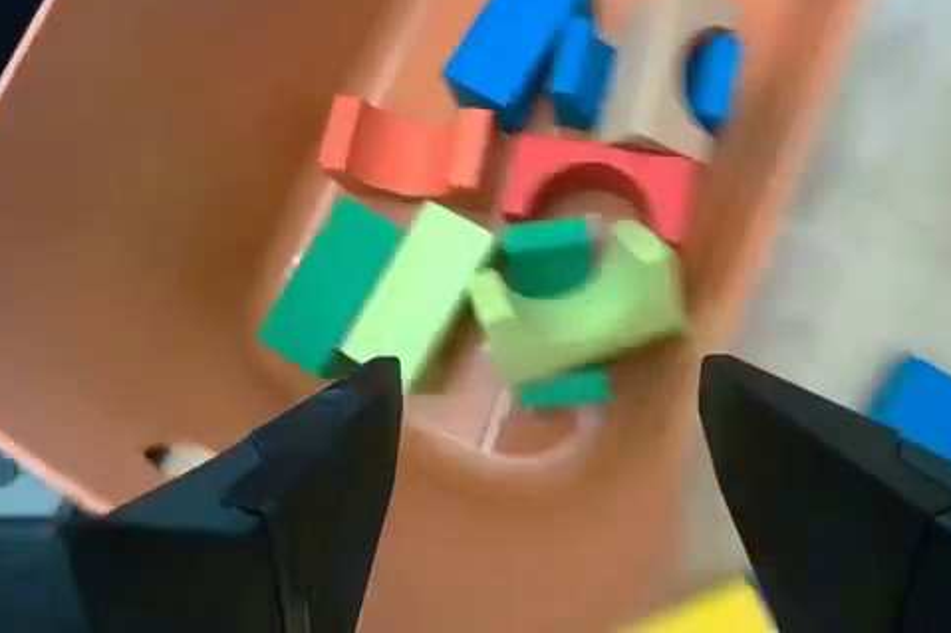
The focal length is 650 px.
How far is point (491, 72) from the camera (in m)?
0.231
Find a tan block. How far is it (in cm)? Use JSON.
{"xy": [646, 118], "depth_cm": 20.6}
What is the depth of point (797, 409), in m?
0.082
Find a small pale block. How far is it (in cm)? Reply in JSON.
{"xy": [404, 322], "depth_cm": 21.9}
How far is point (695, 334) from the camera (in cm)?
16.5
